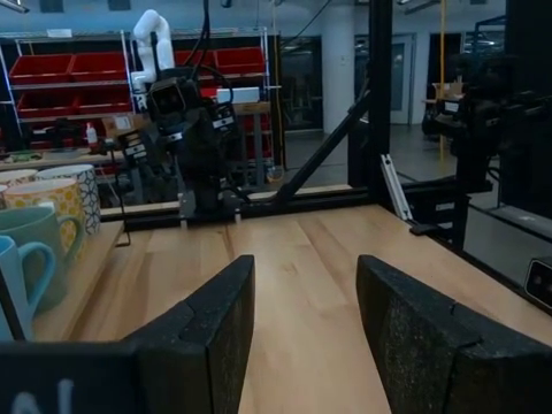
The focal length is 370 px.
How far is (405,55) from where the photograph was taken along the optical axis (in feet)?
15.099

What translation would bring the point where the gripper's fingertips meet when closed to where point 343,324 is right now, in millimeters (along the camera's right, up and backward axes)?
(65, -112, -306)

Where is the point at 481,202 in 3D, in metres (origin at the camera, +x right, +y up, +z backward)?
(1.866, 0.036, -3.351)

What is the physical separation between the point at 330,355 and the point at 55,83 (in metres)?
4.079

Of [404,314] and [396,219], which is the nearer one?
[404,314]

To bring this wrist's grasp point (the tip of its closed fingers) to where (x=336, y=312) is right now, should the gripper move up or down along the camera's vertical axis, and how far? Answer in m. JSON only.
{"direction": "down", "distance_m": 0.105}

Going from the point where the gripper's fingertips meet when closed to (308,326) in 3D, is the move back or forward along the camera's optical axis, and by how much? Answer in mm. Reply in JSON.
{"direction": "forward", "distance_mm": 309}

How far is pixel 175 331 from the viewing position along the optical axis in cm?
6.3

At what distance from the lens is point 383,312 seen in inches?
3.41

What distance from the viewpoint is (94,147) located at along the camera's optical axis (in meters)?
3.089

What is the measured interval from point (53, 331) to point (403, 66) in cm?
500.1

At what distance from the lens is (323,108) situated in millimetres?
4740

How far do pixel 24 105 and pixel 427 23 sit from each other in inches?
178.50

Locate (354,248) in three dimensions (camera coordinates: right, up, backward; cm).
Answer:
(12.8, -6.8, -60.5)

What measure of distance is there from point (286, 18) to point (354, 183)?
409.9 cm

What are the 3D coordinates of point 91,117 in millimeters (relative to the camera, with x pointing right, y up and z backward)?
(-1687, 815, -3407)

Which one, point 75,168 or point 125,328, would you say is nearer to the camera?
point 125,328

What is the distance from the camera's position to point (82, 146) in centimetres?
325.3

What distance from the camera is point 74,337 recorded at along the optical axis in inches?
16.43

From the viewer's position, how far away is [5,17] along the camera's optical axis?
3.627 metres

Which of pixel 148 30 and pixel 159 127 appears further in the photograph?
pixel 148 30

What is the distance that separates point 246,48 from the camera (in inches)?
157.64

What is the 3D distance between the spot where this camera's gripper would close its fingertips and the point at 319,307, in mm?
358

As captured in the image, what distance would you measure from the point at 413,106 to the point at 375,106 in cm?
443.9

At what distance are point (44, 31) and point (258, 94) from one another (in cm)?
241.2

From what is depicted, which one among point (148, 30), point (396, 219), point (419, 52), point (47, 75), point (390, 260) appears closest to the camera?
point (390, 260)

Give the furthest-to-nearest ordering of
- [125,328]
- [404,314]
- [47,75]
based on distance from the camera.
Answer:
[47,75], [125,328], [404,314]
